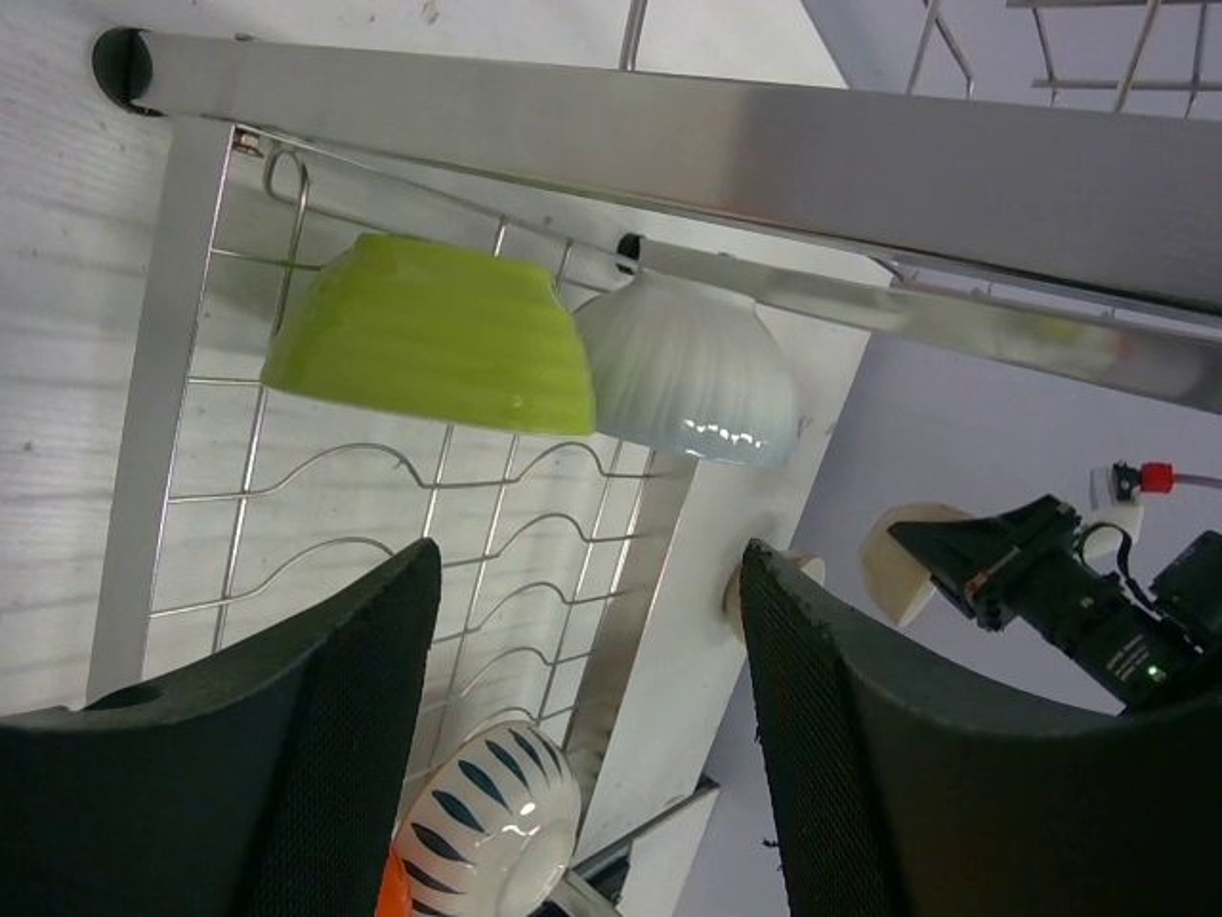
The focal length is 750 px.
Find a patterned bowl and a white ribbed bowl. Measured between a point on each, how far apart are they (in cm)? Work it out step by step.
Patterned bowl: at (485, 841), depth ~ 35.1 cm
White ribbed bowl: at (694, 377), depth ~ 28.4 cm
Offset in the image plane ~ 23.1 cm
Depth offset = 35.1 - 28.4 = 6.7 cm
Distance = sqrt(offset in the image plane**2 + depth offset**2) = sqrt(23.1**2 + 6.7**2) = 24.1 cm
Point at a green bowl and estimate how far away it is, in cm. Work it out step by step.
Pixel: (409, 325)
Edges: (296, 307), (584, 356)
Apparent size = sqrt((584 - 296)**2 + (356 - 307)**2) = 292 px
Actual size ~ 8.3 cm
Distance = focal length * actual size / apparent size = 750 * 8.3 / 292 = 21.3 cm
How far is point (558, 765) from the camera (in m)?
0.397
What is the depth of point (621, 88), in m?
0.118
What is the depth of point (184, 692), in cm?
7.7
